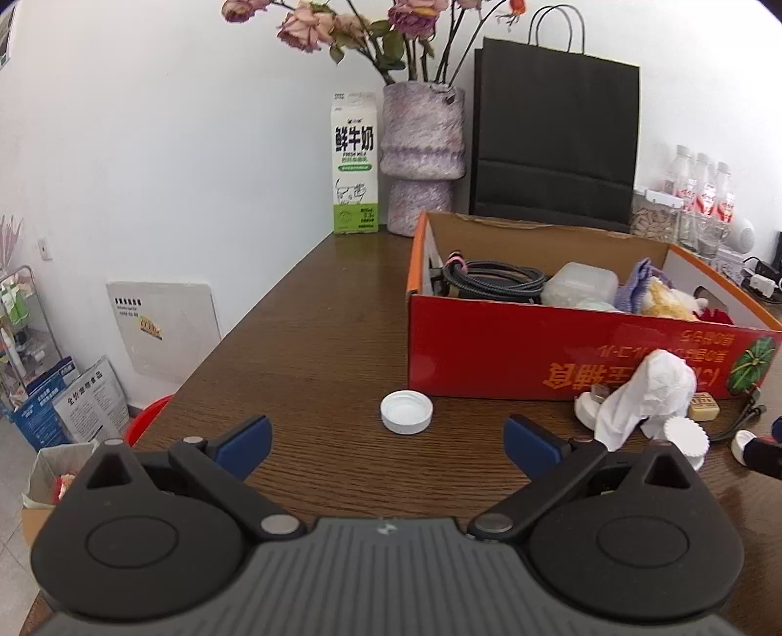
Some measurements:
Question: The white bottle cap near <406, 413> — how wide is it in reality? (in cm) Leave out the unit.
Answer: 3.0

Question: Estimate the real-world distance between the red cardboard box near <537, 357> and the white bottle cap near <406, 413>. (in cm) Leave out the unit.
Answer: 8.3

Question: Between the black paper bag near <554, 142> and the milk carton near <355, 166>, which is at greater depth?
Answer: milk carton

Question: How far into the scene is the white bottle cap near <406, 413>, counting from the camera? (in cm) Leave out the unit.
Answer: 20.5

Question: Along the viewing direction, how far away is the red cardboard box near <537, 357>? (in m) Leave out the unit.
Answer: 0.202

